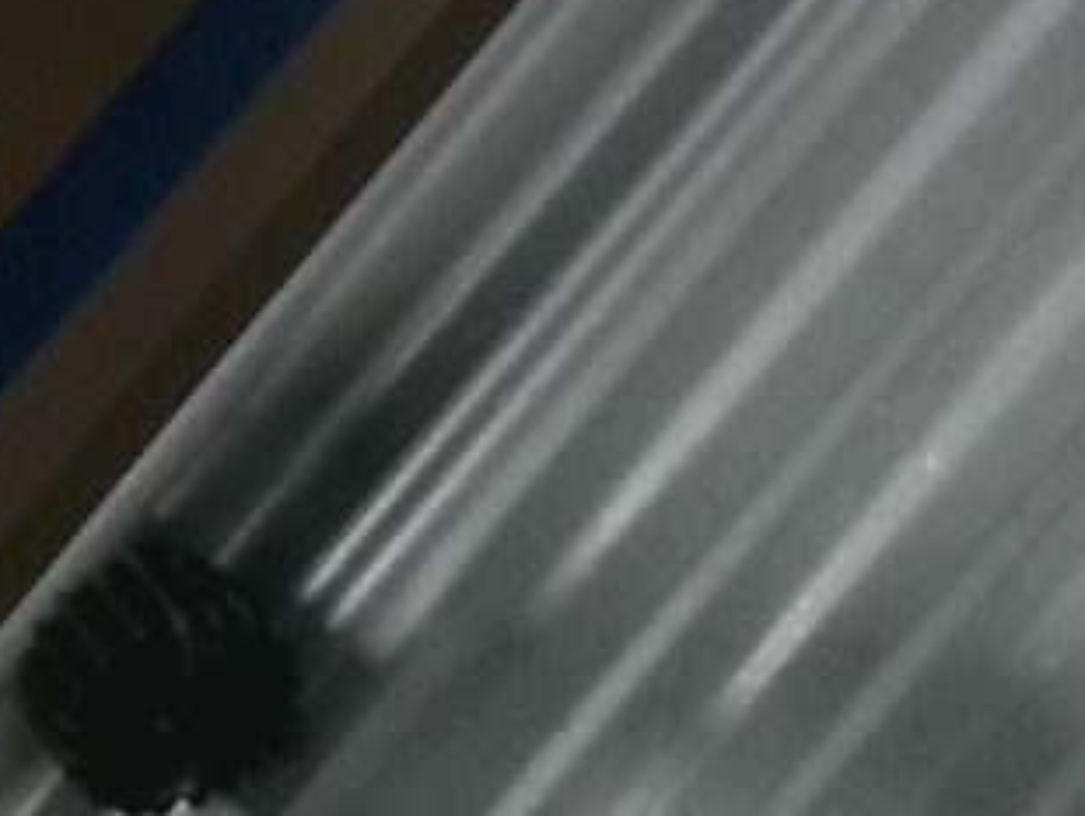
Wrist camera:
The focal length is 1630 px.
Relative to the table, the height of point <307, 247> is 0 cm.
